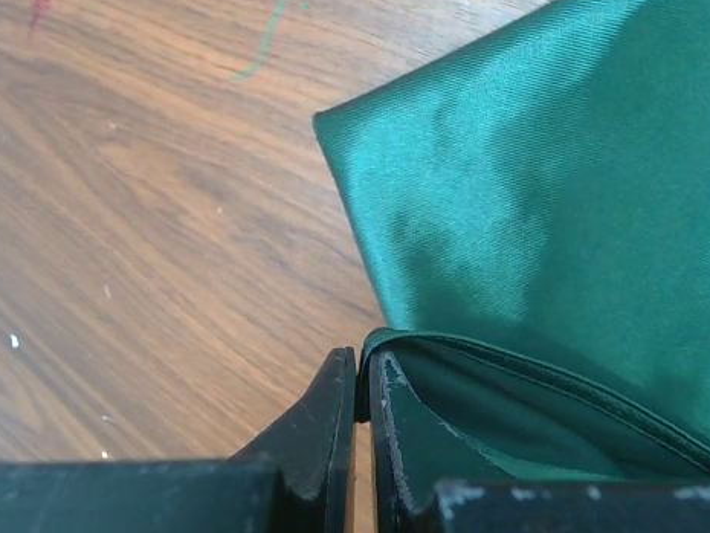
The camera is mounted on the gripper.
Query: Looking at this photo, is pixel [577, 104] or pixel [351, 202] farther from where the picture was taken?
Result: Pixel [351, 202].
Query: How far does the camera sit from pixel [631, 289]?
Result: ~150 millimeters.
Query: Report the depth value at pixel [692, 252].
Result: ~141 millimeters.
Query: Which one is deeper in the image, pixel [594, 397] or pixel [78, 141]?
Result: Pixel [78, 141].
